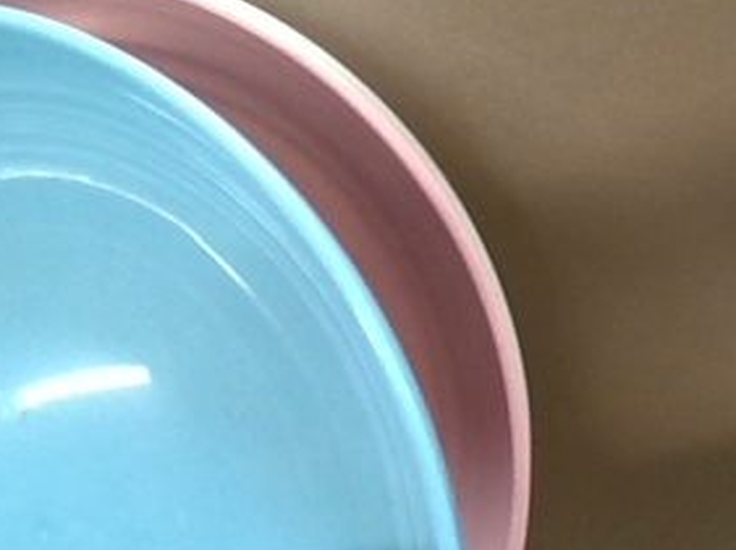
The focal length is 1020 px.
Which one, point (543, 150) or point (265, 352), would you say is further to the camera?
point (543, 150)

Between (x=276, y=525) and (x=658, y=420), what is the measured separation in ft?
0.294

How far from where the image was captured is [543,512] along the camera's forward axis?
233mm

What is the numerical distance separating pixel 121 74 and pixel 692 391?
136mm

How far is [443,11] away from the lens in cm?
22.0

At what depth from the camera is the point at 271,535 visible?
0.189 meters

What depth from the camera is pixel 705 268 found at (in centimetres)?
21.5

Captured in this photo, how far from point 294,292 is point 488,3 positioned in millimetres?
82

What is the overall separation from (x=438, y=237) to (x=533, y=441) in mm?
56

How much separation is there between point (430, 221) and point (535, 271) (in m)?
0.031

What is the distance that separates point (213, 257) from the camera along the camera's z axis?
0.601 ft

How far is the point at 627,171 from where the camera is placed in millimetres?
216

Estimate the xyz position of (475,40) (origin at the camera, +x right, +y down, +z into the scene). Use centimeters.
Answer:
(2.4, -5.1, 21.9)

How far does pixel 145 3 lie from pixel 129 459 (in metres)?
0.090

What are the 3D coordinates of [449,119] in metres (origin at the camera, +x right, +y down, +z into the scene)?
(0.018, -0.034, 0.224)

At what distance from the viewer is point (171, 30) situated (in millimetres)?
215

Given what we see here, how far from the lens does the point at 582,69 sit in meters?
0.215

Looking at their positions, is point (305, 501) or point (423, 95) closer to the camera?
point (305, 501)

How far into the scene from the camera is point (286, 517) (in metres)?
0.187

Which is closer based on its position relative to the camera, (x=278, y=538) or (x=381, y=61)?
(x=278, y=538)

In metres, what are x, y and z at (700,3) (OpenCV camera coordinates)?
(0.070, -0.058, 0.207)
